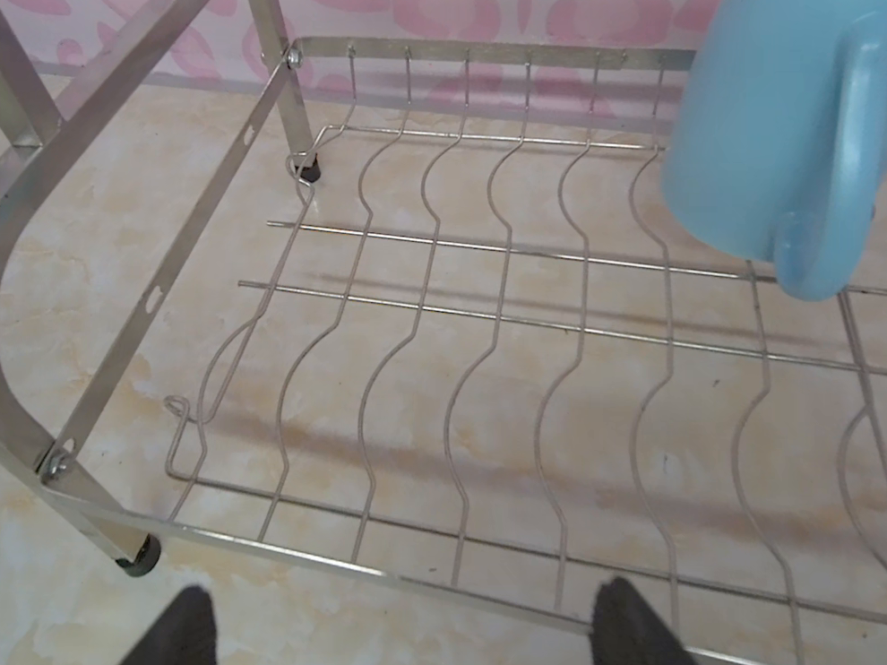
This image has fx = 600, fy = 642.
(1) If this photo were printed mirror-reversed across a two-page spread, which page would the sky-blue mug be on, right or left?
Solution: left
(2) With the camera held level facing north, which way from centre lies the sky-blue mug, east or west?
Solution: east
